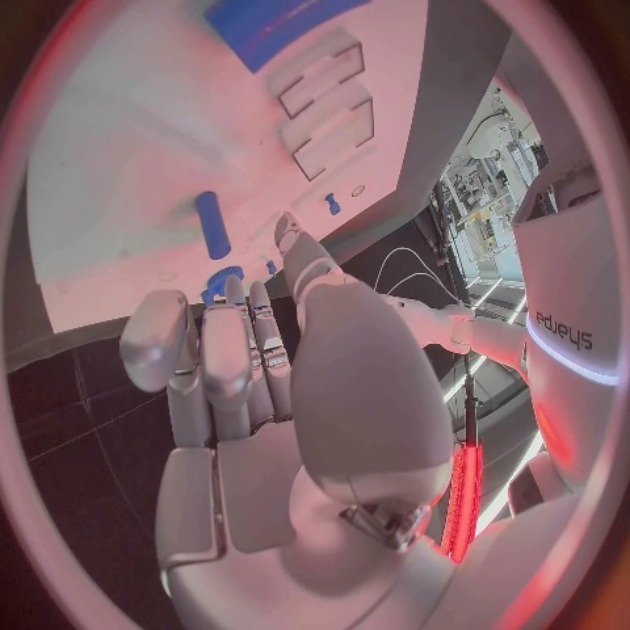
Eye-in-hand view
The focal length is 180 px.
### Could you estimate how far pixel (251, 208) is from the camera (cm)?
16.0

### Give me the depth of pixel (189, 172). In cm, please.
8.8

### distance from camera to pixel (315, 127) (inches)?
3.7

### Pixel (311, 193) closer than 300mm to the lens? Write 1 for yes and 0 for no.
1

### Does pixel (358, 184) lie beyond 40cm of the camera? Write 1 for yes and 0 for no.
0

